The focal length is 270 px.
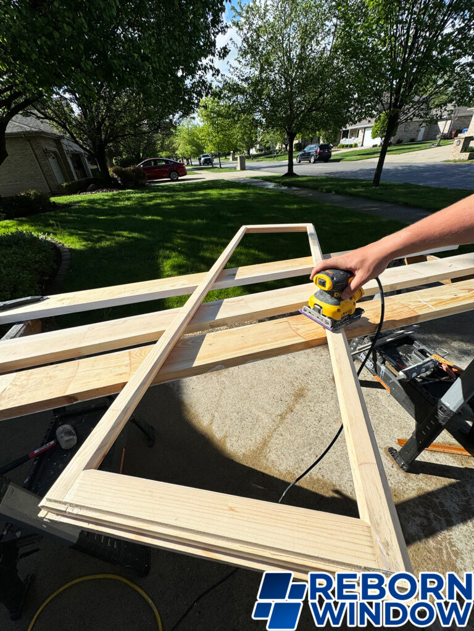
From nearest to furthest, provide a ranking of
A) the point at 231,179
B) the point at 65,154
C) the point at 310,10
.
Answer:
the point at 310,10
the point at 231,179
the point at 65,154

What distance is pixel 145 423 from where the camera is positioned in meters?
2.51

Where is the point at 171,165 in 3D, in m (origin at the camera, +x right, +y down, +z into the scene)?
(-4.77, -11.02, 20.11)

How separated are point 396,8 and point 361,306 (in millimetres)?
11407

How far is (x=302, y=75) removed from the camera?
12492 millimetres

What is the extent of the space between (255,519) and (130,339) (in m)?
1.31

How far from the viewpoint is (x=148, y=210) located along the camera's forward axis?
9617 millimetres

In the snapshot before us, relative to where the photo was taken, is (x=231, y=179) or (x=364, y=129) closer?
(x=231, y=179)

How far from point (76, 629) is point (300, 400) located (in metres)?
2.17

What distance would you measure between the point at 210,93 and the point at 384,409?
14908mm

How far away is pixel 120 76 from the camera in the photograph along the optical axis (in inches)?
219

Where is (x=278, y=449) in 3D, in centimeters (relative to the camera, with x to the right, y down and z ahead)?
(36, 116, 237)

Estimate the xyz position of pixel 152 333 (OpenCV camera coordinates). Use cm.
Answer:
(-57, 12, 185)

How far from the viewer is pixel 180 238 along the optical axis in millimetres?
6590

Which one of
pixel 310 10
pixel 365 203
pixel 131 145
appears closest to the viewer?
pixel 365 203

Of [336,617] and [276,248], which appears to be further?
[276,248]

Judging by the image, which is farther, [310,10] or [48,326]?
[310,10]

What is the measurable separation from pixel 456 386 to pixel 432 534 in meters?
1.03

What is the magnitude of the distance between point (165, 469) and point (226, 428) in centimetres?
62

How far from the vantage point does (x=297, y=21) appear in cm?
1207

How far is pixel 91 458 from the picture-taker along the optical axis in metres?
1.09

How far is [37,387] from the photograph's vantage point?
1.44m

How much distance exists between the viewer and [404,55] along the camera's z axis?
8.86 m
